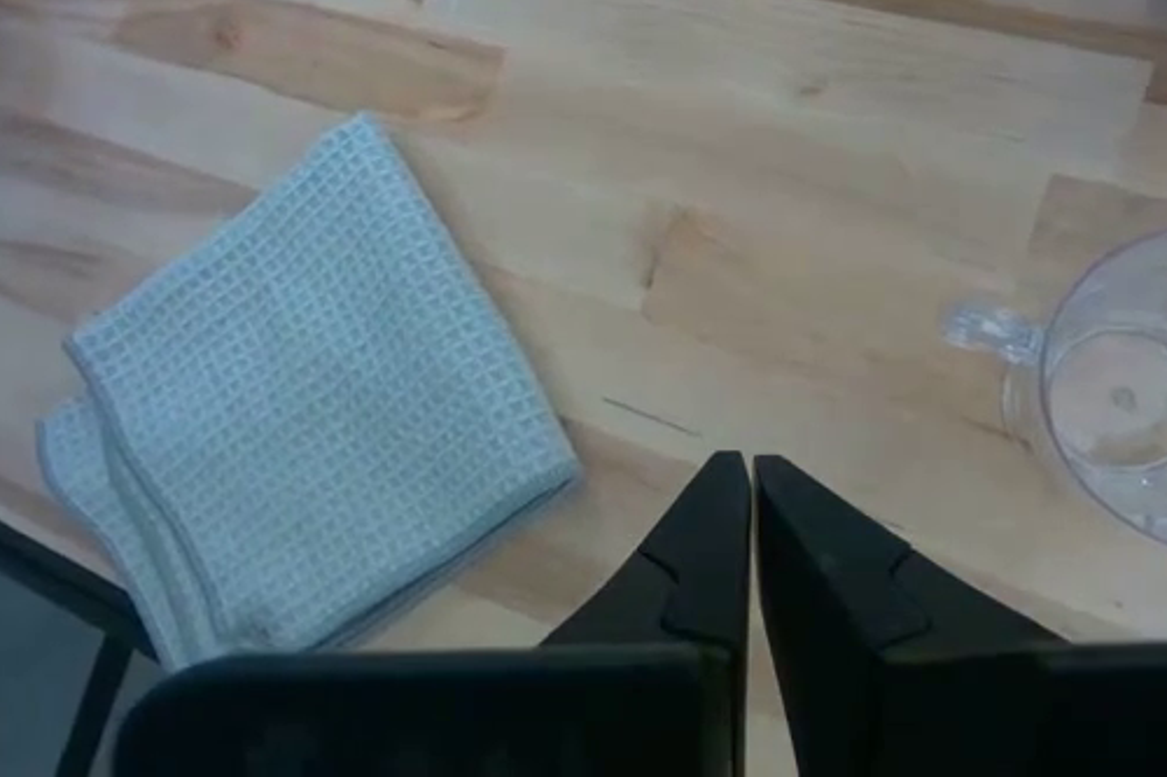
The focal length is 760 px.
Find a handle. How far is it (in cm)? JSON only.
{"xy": [986, 325], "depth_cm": 25.2}
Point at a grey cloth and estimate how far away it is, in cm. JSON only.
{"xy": [306, 437], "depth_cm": 30.0}
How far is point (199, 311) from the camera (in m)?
0.32
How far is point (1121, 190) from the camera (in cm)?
24.5
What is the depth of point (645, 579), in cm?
6.8
